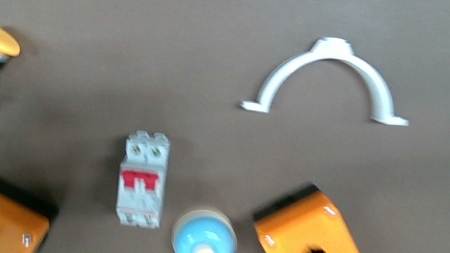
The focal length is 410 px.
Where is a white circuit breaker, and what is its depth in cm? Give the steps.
Location: (143, 177)
Edge pixels: (120, 176), (165, 181)
Size in pixels = sqrt((165 - 120)^2 + (181 - 176)^2) = 45 px
Actual size ≈ 3.8 cm
Depth = focal length * actual size / size in pixels = 410 * 3.8 / 45 = 34.6 cm
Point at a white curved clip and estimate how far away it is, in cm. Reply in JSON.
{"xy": [328, 48], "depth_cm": 36.8}
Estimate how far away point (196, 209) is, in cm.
41.8
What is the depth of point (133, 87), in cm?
39.1
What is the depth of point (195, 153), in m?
0.406
